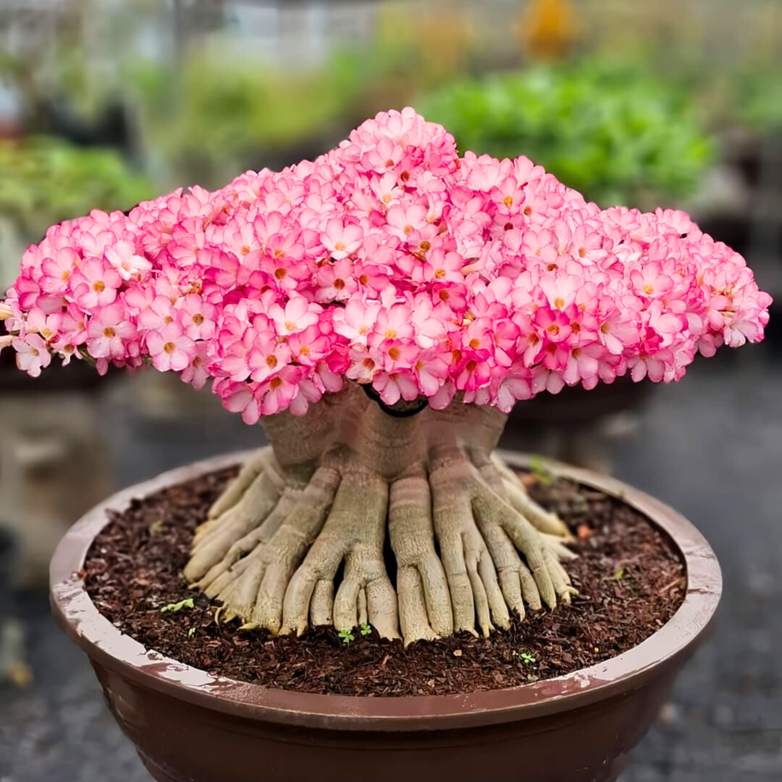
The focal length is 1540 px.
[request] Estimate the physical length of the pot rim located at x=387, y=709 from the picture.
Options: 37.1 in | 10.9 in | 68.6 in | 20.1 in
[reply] 20.1 in
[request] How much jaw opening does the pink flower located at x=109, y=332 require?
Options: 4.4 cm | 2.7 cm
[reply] 4.4 cm
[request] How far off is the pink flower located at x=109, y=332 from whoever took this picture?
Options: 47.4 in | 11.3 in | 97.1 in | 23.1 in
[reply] 47.4 in
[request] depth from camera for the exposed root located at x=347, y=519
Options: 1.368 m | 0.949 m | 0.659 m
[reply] 1.368 m
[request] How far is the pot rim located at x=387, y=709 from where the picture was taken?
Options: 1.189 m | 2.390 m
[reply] 1.189 m
